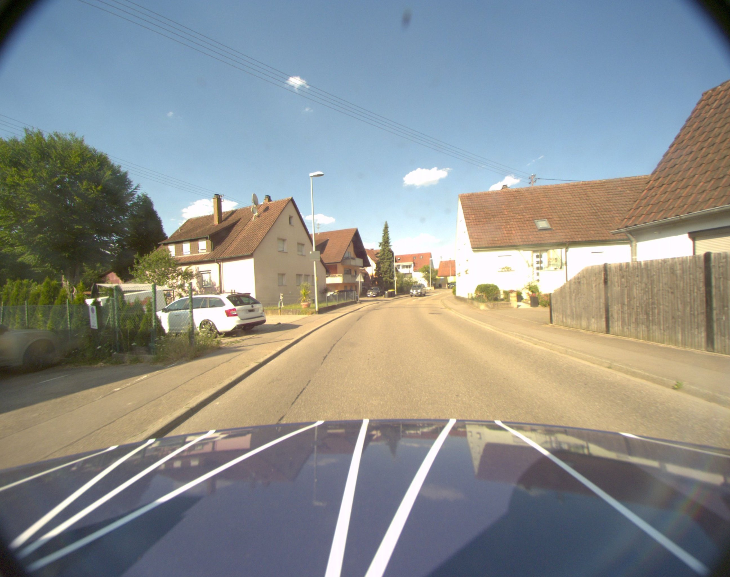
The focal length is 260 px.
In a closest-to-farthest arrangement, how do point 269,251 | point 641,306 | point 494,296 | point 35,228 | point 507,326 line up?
point 641,306, point 507,326, point 494,296, point 269,251, point 35,228

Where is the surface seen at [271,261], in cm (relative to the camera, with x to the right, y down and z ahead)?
(-735, -233, 1985)

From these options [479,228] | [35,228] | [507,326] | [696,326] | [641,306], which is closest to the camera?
[696,326]

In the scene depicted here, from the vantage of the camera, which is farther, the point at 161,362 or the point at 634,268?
the point at 634,268

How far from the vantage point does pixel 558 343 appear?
739cm

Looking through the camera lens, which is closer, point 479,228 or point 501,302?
point 501,302

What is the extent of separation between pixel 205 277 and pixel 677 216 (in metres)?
24.9

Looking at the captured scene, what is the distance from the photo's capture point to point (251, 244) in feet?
62.5

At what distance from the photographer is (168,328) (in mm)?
8458

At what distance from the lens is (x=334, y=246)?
38831mm

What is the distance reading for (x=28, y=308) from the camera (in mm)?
8181

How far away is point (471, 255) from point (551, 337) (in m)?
13.1

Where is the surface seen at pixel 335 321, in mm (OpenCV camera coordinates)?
(-1590, 1536, 13268)

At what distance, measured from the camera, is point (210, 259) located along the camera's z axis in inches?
768

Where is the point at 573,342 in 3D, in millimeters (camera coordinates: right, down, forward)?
(5842, 1448, 7244)

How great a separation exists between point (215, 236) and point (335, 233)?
21465mm

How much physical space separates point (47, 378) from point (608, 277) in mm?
13929

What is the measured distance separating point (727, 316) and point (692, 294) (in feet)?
1.97

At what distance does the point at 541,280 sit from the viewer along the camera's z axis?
1769cm

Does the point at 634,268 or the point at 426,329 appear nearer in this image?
the point at 634,268

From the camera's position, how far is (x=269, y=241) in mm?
19671

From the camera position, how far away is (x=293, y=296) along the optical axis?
22131 mm

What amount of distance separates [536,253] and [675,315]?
14571 mm
